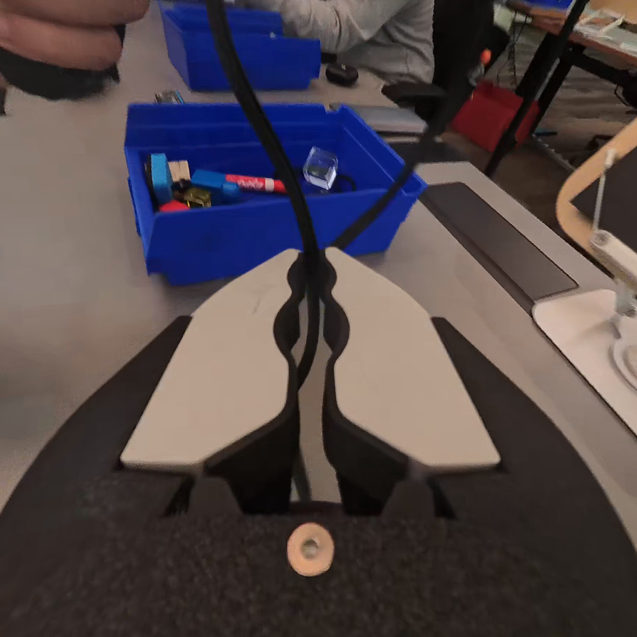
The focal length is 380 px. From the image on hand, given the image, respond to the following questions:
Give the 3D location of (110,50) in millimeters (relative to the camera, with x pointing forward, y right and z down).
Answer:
(145, -85, -110)

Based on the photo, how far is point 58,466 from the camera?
6.5cm

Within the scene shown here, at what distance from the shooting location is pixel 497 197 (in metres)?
0.627

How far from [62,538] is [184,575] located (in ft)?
0.067

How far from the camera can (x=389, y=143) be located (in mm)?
685

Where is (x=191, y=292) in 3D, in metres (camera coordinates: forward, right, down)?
(0.392, -0.130, -0.030)

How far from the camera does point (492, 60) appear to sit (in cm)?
238.2

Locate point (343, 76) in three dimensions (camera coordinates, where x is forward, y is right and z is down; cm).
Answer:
(85.2, 5.8, -57.7)

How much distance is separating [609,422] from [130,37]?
1160mm

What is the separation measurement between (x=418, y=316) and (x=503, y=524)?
0.048 meters

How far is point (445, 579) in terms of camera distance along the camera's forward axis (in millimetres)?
50

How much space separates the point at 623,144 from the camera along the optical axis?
345mm

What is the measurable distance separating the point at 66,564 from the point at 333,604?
0.117ft

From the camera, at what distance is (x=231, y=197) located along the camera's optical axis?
471mm

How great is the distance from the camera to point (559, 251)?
55.5 cm

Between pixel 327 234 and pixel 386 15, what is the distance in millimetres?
885

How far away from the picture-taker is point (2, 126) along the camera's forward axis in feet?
1.692
